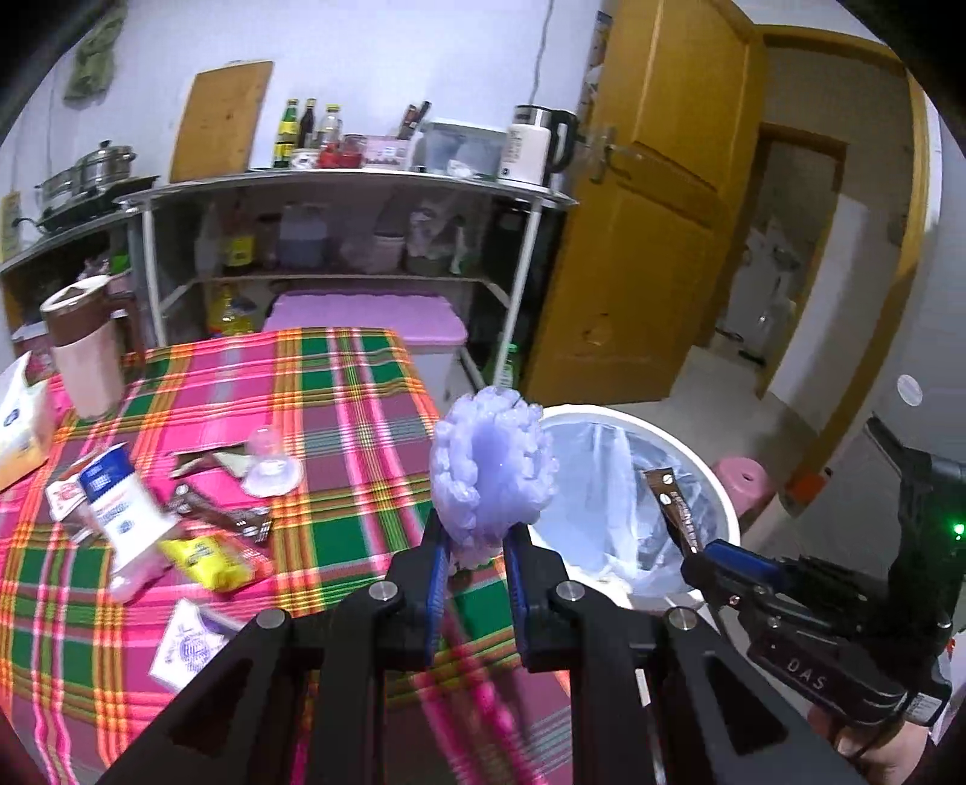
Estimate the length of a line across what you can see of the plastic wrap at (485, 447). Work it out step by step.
Physical size ≈ 4.4 cm
Edges: (471, 395), (507, 529)
Size in the image = √((507 − 471)² + (529 − 395)²) = 139 px
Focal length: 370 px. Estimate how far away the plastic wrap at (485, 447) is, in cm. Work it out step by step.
Depth = focal length × physical size ÷ size in the image = 370 × 4.4 ÷ 139 = 11.7 cm
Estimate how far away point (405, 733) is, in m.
0.136
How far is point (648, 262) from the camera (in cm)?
109.1
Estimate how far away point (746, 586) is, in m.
0.131
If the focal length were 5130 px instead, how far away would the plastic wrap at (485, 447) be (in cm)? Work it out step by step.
Depth = focal length × physical size ÷ size in the image = 5130 × 4.4 ÷ 139 = 162.4 cm
